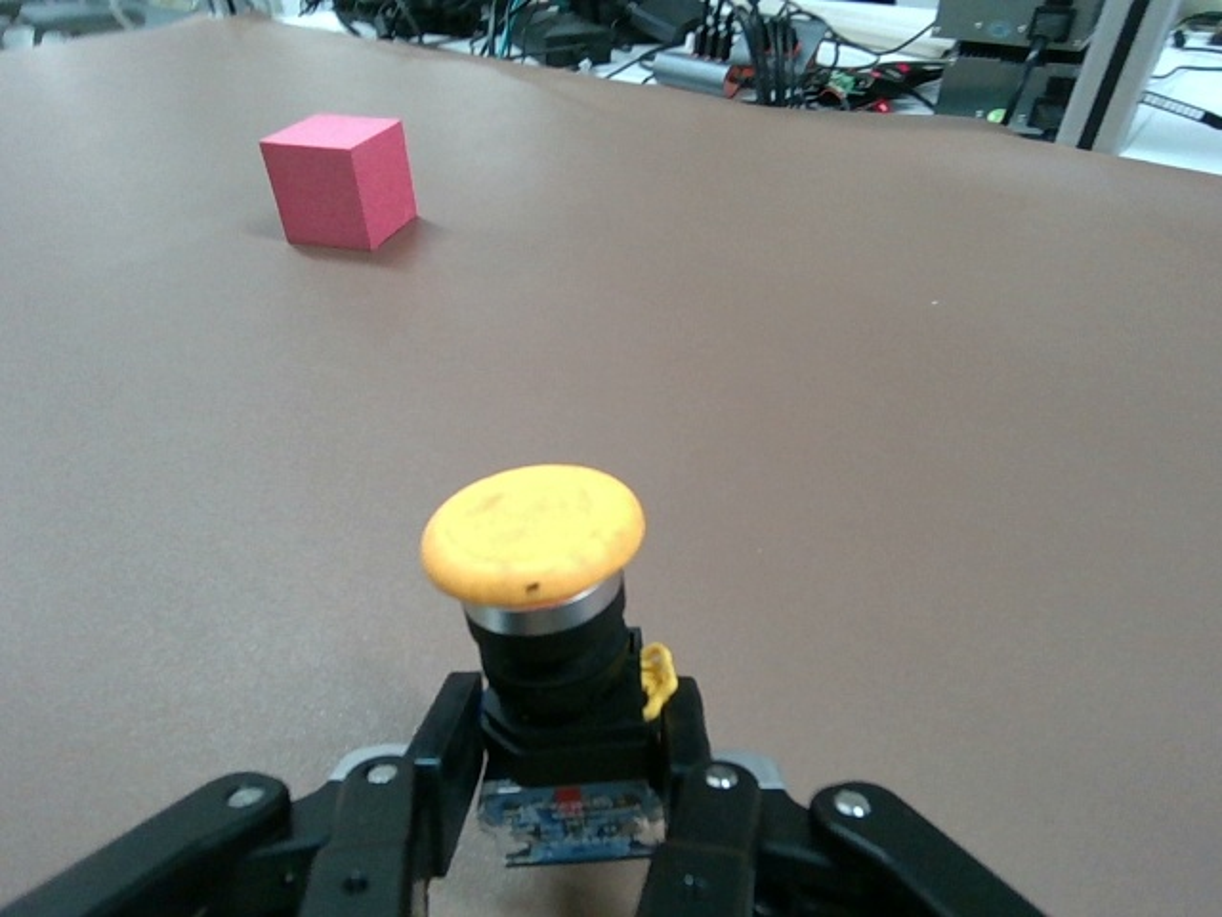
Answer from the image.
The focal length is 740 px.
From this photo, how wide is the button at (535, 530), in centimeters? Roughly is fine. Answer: approximately 4 centimeters
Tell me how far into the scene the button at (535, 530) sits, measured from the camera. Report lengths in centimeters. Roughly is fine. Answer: approximately 12 centimeters
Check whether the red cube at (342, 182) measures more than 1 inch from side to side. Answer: yep
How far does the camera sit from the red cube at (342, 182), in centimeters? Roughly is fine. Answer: approximately 41 centimeters
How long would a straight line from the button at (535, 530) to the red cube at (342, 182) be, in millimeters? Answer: approximately 362 millimeters
